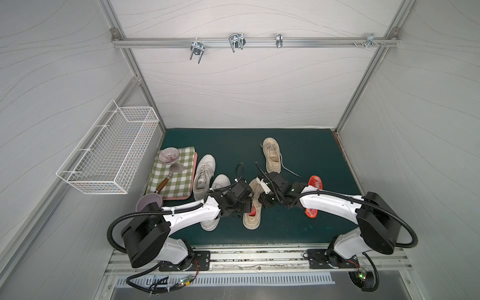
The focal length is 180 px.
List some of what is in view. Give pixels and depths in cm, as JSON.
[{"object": "white wire basket", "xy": [105, 161], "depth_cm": 68.8}, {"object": "white slotted cable duct", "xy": [151, 282], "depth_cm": 71.3}, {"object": "green checkered cloth", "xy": [180, 184], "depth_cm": 97.6}, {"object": "metal bracket hook", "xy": [370, 39], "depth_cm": 77.5}, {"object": "metal clip hook", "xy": [279, 42], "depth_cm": 79.0}, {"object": "metal crossbar rail", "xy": [116, 42], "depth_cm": 78.0}]
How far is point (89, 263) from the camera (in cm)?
65.7
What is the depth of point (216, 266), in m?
0.743
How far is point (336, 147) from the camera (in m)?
1.158
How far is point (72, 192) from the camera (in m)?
0.575
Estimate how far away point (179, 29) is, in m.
0.802
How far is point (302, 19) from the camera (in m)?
0.772
